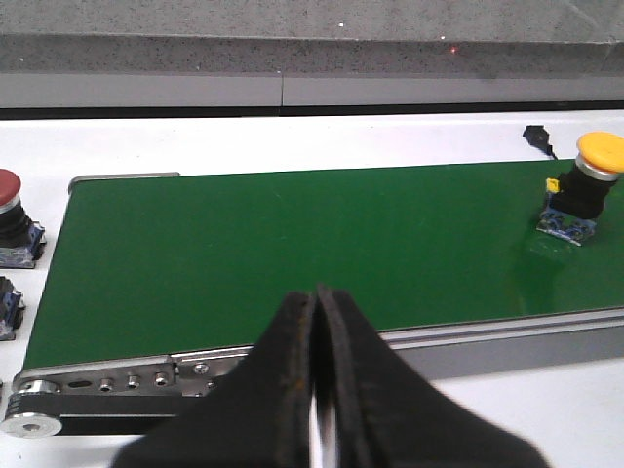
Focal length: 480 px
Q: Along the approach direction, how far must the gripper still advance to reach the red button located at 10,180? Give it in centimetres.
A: 24
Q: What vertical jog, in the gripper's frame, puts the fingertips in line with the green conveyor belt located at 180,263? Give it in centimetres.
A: down: 7
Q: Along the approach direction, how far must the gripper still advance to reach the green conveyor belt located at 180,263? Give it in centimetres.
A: 19
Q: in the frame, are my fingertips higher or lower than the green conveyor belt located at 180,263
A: lower
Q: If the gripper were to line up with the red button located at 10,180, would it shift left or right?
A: left
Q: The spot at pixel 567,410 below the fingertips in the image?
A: yes
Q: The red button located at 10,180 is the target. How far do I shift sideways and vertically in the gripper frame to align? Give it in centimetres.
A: left: 21 / down: 3
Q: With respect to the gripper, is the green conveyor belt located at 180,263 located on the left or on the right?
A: left
